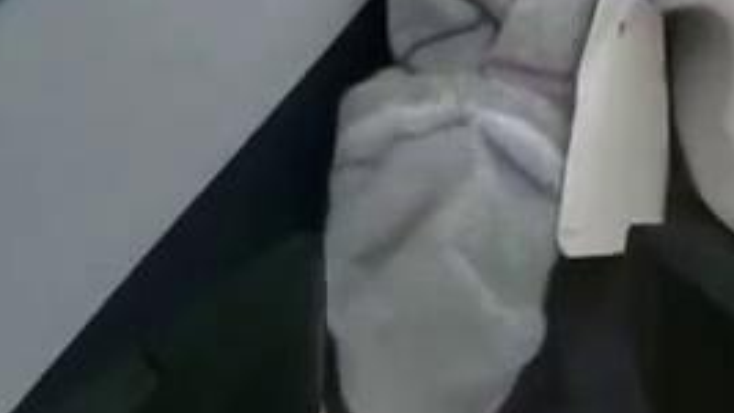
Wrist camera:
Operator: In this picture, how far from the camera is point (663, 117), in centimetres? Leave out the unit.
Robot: 17.3
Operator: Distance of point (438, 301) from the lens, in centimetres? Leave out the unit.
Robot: 14.9
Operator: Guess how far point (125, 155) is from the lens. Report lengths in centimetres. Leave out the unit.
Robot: 14.0
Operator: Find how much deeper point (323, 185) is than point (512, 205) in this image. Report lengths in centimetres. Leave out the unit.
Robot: 3.9
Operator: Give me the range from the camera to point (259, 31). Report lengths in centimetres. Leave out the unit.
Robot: 14.7
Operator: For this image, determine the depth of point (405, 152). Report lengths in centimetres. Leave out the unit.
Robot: 15.7
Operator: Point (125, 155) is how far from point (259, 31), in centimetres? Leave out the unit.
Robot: 3.0
